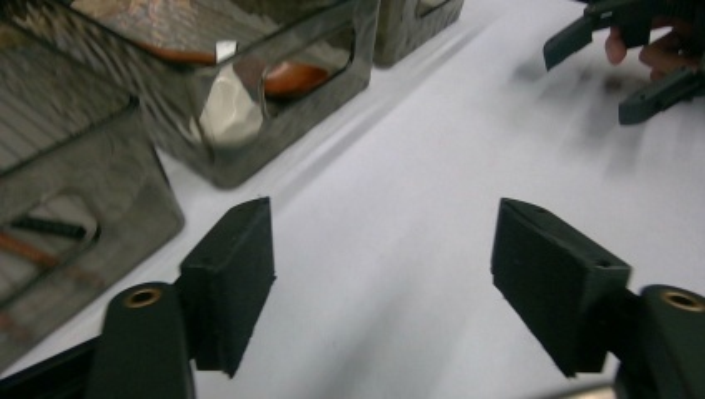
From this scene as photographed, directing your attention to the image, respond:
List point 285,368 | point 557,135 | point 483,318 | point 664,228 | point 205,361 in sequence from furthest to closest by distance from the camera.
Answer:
point 557,135, point 664,228, point 483,318, point 285,368, point 205,361

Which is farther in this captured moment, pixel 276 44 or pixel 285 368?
pixel 276 44

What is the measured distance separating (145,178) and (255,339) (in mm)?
83

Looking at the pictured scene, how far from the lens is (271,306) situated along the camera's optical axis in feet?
0.547

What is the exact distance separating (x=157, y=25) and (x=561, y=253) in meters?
0.366

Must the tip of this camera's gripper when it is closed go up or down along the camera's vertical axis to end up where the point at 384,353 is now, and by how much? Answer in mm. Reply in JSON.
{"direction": "down", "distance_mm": 60}

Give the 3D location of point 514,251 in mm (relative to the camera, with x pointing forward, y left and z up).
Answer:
(87, -39, -13)

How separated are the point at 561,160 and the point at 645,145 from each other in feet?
0.253

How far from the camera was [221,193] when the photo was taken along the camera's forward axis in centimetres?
20.5

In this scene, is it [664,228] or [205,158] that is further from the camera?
[664,228]

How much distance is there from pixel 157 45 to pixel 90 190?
0.712ft

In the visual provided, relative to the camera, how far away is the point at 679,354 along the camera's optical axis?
51mm

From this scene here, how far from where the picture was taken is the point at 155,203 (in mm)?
163

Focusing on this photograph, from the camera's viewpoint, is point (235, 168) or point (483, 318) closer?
point (483, 318)

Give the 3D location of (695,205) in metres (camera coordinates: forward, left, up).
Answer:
(0.231, -0.221, -0.004)

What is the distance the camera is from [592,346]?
70 millimetres

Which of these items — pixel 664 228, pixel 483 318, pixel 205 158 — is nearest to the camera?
pixel 483 318

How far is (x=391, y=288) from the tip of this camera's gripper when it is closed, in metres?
0.074

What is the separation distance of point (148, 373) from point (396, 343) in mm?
128

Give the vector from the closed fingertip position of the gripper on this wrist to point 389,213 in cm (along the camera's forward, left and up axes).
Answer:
(9.2, -1.2, -0.1)

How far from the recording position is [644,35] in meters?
0.275

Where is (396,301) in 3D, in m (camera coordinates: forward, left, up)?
(0.173, -0.021, -0.049)

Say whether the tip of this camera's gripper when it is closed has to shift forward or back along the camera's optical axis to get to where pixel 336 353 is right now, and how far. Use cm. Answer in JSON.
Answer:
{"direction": "forward", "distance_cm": 4.2}

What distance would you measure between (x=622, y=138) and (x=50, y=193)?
34.1 centimetres

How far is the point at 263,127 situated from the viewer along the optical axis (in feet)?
0.653

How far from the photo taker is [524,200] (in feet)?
0.727

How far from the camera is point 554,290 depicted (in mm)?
74
